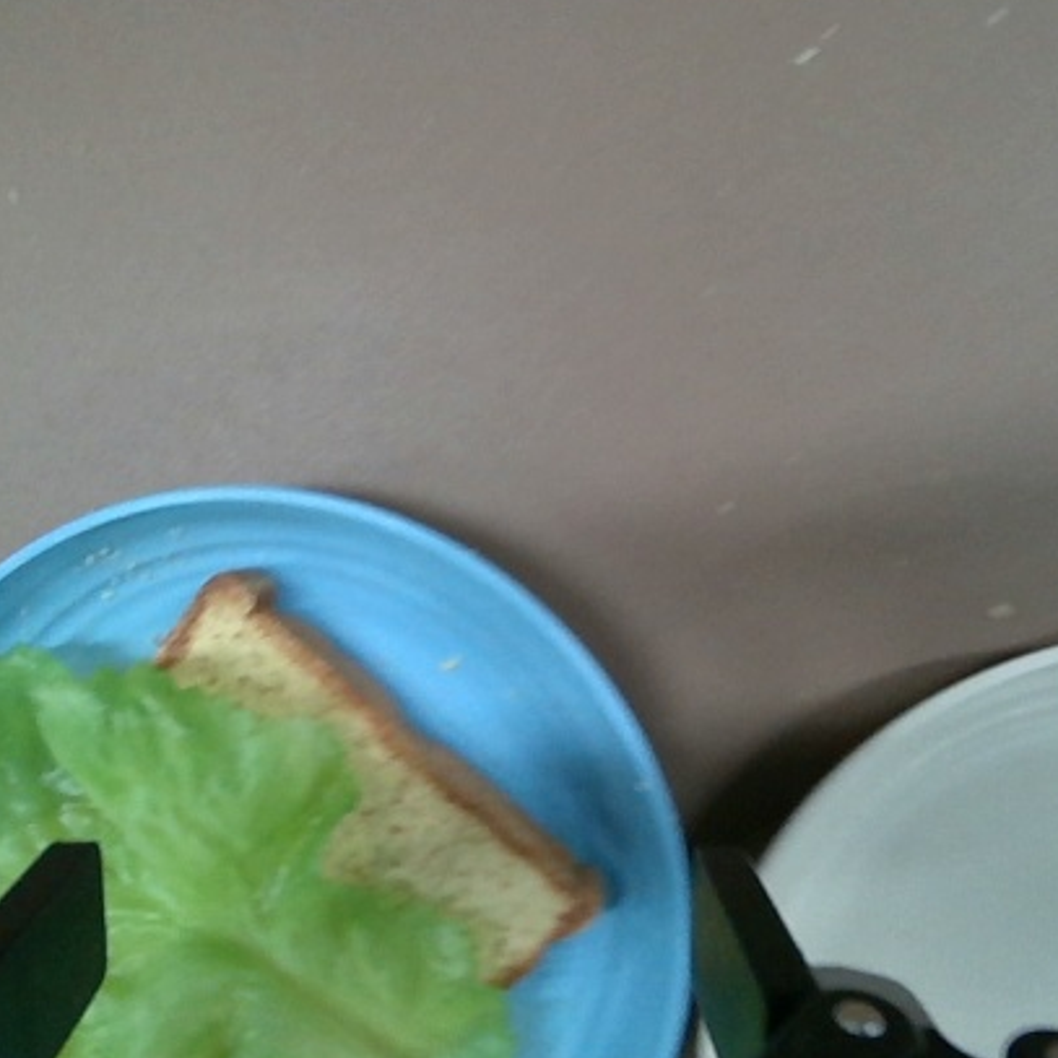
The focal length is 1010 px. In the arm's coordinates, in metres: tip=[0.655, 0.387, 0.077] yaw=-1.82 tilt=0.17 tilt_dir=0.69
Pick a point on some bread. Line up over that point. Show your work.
Bread: at (430, 833)
Where the gripper would land: (463, 763)
Gap right in the image ≈ -0.007 m
Gap up in the image ≈ -0.014 m
Image right, in the arm's axes = (cos(yaw), sin(yaw)) = (cos(-1.82), sin(-1.82)) = (-0.247, -0.969)
Image up, in the arm's axes = (-sin(yaw), cos(yaw)) = (0.969, -0.247)
Move = gap right × image right + gap up × image up = -0.007 × (-0.247, -0.969) + (-0.014) × (0.969, -0.247) = (-0.012, 0.010) m
Goal = tip + move = (0.655, 0.387) + (-0.012, 0.010) = (0.643, 0.397) m
Length of the move = √((-0.012)² + 0.010²) = 0.016 m
Lined up to begin with (within 0.02 m)? 0.016 < 0.02, so yes
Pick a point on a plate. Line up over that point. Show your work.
Plate: at (487, 671)
Where the gripper would land: (463, 763)
Gap right in the image ≈ 0.005 m
Gap up in the image ≈ 0.020 m
Image right, in the arm's axes = (cos(yaw), sin(yaw)) = (cos(-1.82), sin(-1.82)) = (-0.247, -0.969)
Image up, in the arm's axes = (-sin(yaw), cos(yaw)) = (0.969, -0.247)
Move = gap right × image right + gap up × image up = 0.005 × (-0.247, -0.969) + 0.020 × (0.969, -0.247) = (0.018, -0.010) m
Goal = tip + move = (0.655, 0.387) + (0.018, -0.010) = (0.673, 0.377) m
Length of the move = √(0.018² + (-0.010)²) = 0.021 m
Lined up to begin with (within 0.02 m)? 0.021 ≥ 0.02, so no
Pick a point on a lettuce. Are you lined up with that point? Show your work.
Lettuce: at (274, 994)
Where the gripper would land: (463, 763)
Gap right in the image ≈ -0.039 m
Gap up in the image ≈ -0.045 m
Image right, in the arm's axes = (cos(yaw), sin(yaw)) = (cos(-1.82), sin(-1.82)) = (-0.247, -0.969)
Image up, in the arm's axes = (-sin(yaw), cos(yaw)) = (0.969, -0.247)
Move = gap right × image right + gap up × image up = -0.039 × (-0.247, -0.969) + (-0.045) × (0.969, -0.247) = (-0.034, 0.049) m
Goal = tip + move = (0.655, 0.387) + (-0.034, 0.049) = (0.621, 0.436) m
Length of the move = √((-0.034)² + 0.049²) = 0.060 m
Lined up (within 0.02 m)? 0.060 ≥ 0.02, so no
